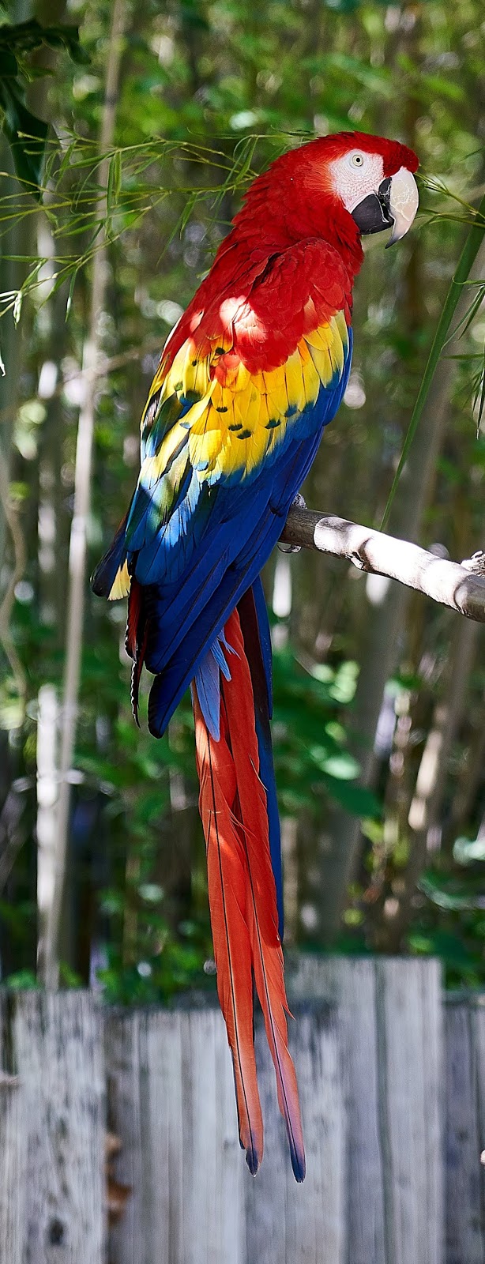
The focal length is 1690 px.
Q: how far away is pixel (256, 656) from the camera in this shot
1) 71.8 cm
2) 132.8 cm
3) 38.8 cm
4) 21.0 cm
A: 2
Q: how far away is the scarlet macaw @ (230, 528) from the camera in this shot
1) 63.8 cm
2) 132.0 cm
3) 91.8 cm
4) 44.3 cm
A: 2
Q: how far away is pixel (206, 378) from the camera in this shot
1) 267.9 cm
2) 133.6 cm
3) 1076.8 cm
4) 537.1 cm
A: 2
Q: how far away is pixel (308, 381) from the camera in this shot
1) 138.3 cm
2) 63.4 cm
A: 1
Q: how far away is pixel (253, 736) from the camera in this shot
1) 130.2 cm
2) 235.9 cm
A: 1
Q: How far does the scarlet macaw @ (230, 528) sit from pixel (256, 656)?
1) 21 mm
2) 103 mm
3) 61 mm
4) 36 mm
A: 2
